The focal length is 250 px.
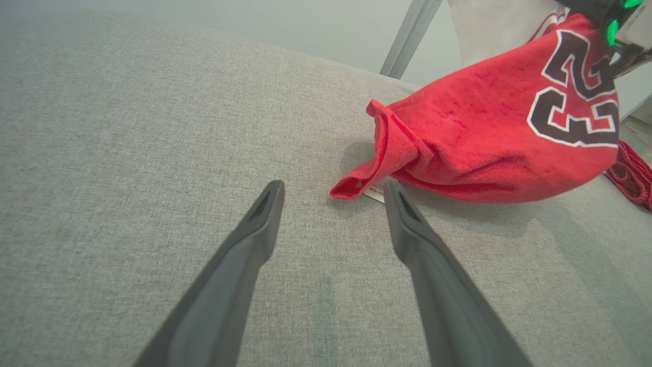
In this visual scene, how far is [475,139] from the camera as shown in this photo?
178 millimetres

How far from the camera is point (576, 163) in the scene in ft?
0.580

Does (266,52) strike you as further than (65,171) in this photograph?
Yes

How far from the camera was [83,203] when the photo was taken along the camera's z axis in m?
0.133

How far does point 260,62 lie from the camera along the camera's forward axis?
0.974ft

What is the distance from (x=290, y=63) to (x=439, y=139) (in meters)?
0.231

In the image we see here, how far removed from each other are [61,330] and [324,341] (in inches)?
4.76

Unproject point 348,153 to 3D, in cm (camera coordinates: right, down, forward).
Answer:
(2.0, -2.0, 22.4)

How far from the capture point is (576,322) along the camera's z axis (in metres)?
0.185

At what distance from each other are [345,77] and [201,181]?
251mm

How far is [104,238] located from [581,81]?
1.136ft

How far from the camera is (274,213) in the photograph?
0.089m

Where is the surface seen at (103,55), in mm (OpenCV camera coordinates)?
(-213, -114, 226)

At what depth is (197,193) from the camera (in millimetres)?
157

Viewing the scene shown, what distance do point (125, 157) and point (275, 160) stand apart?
0.324 feet

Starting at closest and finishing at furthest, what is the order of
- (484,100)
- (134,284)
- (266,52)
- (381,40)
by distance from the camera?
1. (134,284)
2. (484,100)
3. (266,52)
4. (381,40)

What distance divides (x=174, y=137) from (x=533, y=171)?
0.259 meters

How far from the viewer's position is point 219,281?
62 millimetres

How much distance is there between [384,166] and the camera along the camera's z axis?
160mm

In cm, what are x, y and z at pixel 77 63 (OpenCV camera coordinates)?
(-22.4, -10.0, 21.0)

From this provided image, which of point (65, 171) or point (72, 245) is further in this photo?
point (65, 171)

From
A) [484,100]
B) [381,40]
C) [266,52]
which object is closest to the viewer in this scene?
[484,100]

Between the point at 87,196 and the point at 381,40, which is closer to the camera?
the point at 87,196
